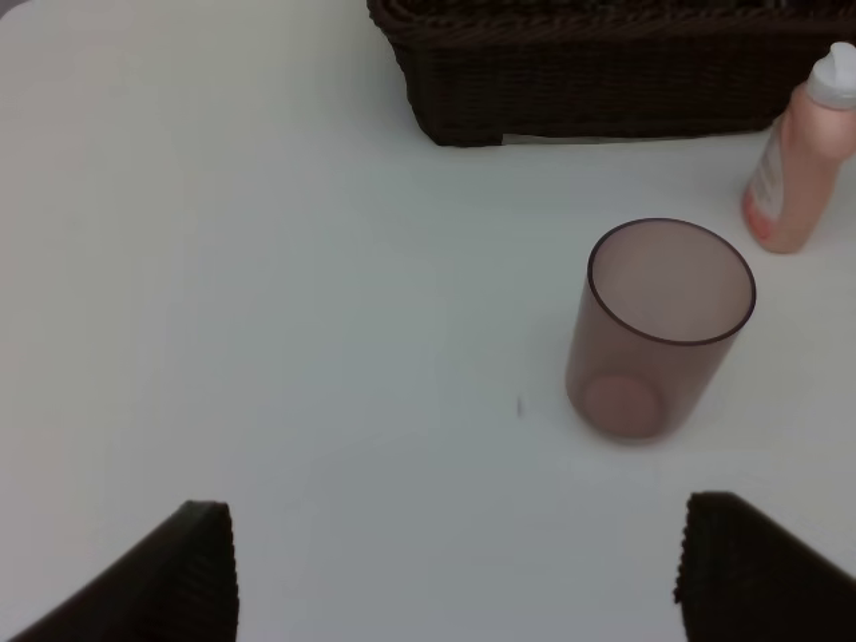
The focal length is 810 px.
Going straight from the pink bottle at pixel (812, 139) to the dark basket at pixel (495, 67) covers 7 inches.
Looking through the camera, the dark basket at pixel (495, 67) is about 18 inches away.
Along its longest axis, the mauve cup measures 4 inches.
